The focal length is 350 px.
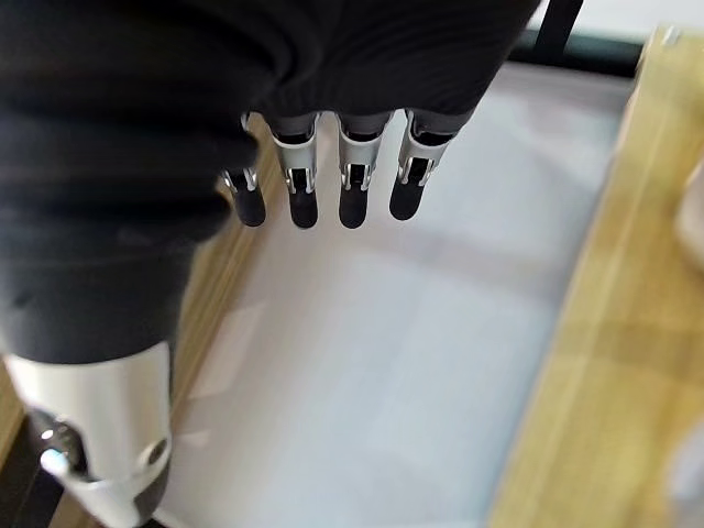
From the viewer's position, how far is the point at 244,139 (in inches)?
2.31

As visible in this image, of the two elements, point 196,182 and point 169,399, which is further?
point 169,399

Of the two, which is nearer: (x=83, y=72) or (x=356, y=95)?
(x=83, y=72)

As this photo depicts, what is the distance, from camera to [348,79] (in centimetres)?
6.8

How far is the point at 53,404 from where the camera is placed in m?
0.063

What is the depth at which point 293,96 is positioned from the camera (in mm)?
71

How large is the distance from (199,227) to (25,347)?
35 millimetres

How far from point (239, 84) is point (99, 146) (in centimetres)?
2.1

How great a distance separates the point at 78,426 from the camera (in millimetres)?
66

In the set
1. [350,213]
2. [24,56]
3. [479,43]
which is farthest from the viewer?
[350,213]

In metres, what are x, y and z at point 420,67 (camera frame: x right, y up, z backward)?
(0.017, 0.042, -0.068)

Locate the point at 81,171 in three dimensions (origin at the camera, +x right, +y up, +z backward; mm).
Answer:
(-34, 15, -46)

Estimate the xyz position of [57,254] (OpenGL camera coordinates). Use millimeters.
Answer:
(-40, 4, -51)

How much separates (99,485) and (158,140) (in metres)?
0.072

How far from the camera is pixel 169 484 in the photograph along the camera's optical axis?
0.464 metres

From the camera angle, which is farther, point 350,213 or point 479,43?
point 350,213

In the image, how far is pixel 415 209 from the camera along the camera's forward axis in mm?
171

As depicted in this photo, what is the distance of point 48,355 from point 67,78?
0.148 ft

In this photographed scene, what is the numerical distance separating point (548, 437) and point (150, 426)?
257 mm

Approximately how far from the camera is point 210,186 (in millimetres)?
58

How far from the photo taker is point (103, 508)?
75mm

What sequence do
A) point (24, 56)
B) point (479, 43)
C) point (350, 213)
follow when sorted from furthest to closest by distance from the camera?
point (350, 213)
point (479, 43)
point (24, 56)

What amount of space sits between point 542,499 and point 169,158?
287 mm
